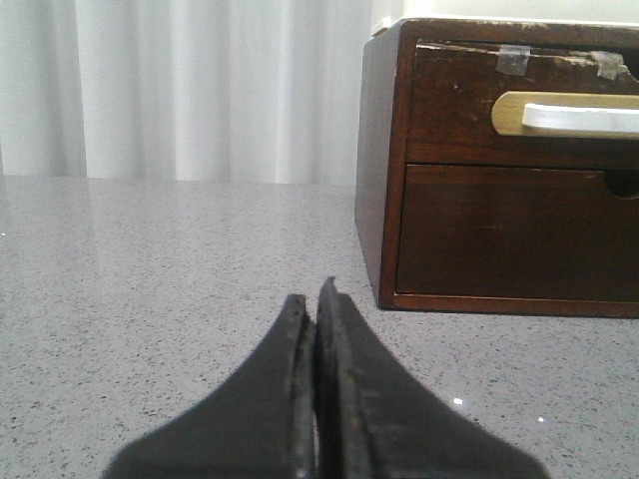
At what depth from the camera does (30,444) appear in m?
0.236

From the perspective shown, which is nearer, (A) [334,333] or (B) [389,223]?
(A) [334,333]

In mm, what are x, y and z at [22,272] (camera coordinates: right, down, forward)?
(-259, 48, 430)

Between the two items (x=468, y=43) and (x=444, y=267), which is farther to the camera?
(x=444, y=267)

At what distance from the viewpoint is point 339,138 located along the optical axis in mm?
783

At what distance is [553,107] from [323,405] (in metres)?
0.280

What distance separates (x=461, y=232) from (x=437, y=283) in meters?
0.044

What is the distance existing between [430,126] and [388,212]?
0.067 metres

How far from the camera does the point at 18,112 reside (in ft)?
2.495

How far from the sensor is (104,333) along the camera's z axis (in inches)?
13.17

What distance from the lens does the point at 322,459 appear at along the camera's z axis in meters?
0.088

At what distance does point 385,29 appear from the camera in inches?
15.76

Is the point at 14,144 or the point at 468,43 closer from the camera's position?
the point at 468,43

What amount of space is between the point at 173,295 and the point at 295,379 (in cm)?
33.3

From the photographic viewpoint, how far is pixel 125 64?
737 mm

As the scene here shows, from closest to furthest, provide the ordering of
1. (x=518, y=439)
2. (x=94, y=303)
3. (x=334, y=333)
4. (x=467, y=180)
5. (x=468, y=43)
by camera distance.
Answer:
(x=334, y=333) < (x=518, y=439) < (x=468, y=43) < (x=467, y=180) < (x=94, y=303)

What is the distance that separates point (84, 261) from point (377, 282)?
10.79 inches

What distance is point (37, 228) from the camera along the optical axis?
0.550 m

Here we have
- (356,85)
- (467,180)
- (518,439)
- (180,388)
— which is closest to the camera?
(518,439)

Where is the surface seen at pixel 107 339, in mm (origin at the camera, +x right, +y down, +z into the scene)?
(-142, 81, 328)

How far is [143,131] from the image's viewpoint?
2.532ft

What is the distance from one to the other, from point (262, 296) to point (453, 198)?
0.168 meters

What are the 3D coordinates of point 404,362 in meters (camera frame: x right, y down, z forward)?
(0.053, 0.092, 0.311)
